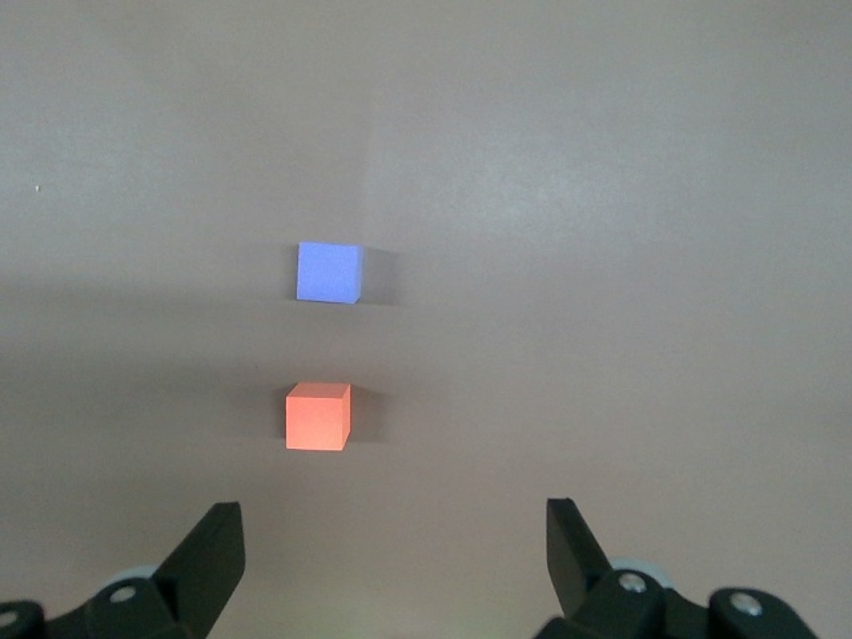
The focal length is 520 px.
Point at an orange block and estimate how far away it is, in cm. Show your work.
Pixel: (317, 420)
Edge pixels: (316, 449), (318, 384)
Apparent span = √((318 - 316)² + (449 - 384)²) = 65 px
Physical span ≈ 7.2 cm
Distance = focal length · physical span / apparent span = 520 · 7.2 / 65 = 57.6 cm
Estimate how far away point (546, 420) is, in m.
0.62
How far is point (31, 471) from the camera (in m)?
0.63
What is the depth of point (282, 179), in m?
0.57
